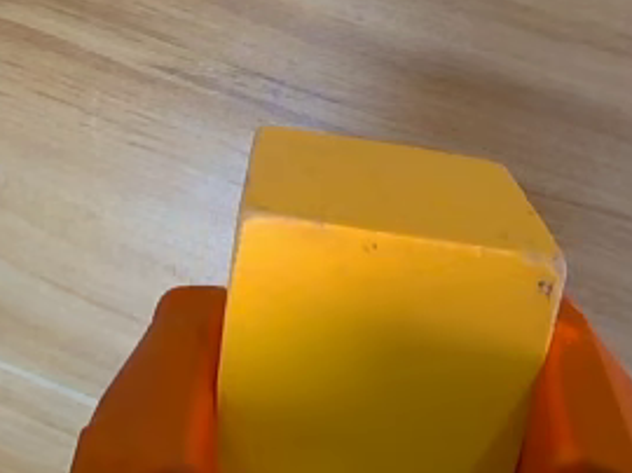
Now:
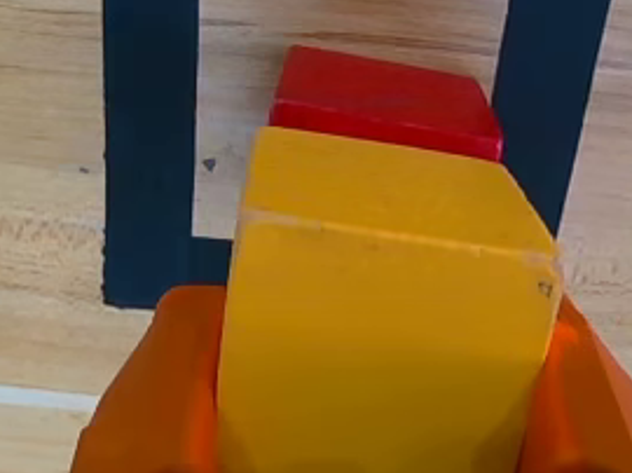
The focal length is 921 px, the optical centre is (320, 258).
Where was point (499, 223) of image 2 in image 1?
moved
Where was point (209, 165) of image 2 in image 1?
out of view
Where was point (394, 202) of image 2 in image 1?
moved
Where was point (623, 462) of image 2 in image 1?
on the gripper
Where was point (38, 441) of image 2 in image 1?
out of view
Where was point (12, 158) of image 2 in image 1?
out of view
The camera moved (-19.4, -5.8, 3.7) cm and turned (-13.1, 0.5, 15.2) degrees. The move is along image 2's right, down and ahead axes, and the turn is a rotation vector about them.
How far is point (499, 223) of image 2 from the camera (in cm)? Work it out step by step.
Match in image 1: it moved, so can't triangulate
Depth by eye ≈ 12.0 cm
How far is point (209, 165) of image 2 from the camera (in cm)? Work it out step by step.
Match in image 1: out of view, so can't triangulate
Depth by eye ≈ 20.2 cm
